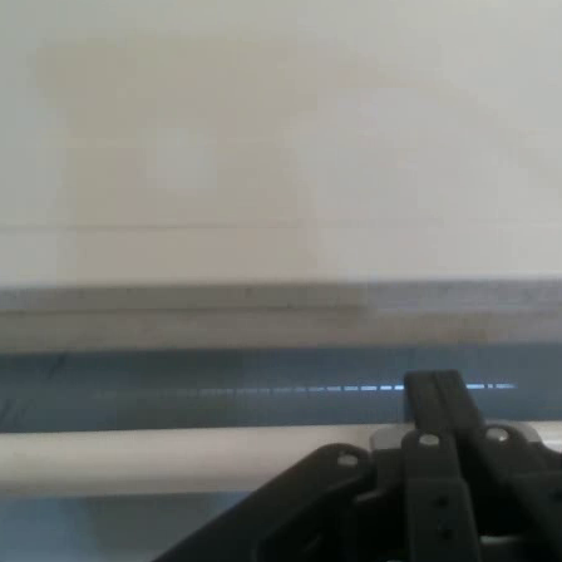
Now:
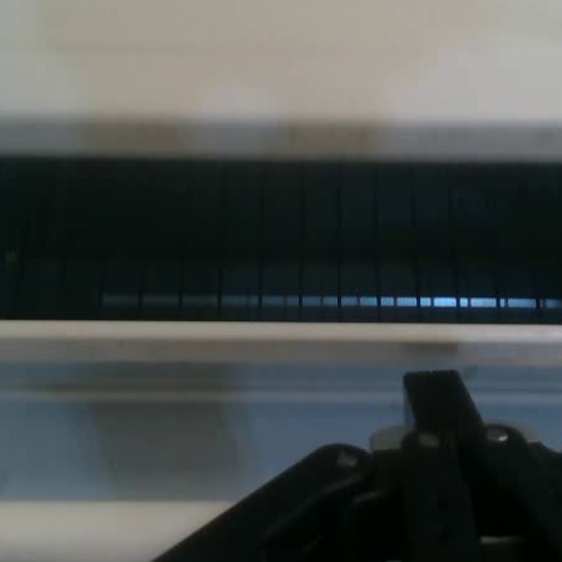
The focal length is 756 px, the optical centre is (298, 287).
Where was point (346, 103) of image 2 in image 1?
[288, 269]
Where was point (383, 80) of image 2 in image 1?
[316, 250]
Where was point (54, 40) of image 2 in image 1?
[57, 225]
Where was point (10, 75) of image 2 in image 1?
[22, 255]
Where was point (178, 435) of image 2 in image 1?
[161, 518]
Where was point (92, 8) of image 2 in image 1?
[86, 197]
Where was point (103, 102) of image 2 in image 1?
[96, 274]
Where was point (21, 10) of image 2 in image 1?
[30, 200]
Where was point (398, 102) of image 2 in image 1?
[328, 267]
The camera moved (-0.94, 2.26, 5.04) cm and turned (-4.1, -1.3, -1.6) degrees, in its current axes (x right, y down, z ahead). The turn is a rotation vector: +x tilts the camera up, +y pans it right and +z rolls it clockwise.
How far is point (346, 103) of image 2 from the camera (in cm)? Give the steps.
In image 1: (288, 269)
Lens distortion: small
Without the rotation = (288, 269) rotated by (4.1, 1.3, 1.6) degrees = (306, 215)
Parallax in y = 215 − 103 = 112 px
Pixels from centre = 215 − 287 = -72 px
Depth = (focal length × move down − pixels from centre × move ahead) ÷ parallax = (756 × 2.26 − (-72) × 5.04) ÷ 112 = (1708.56 − (-362.88)) ÷ 112 = 2071.44 ÷ 112 = 18.5 cm
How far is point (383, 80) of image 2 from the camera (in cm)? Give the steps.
In image 1: (316, 250)
Lens distortion: small
Without the rotation = (316, 250) rotated by (4.1, 1.3, 1.6) degrees = (335, 196)
Parallax in y = 196 − 80 = 116 px
Pixels from centre = 196 − 287 = -91 px
Depth = (focal length × move down − pixels from centre × move ahead) ÷ parallax = (756 × 2.26 − (-91) × 5.04) ÷ 116 = (1708.56 − (-458.64)) ÷ 116 = 2167.2 ÷ 116 = 18.7 cm
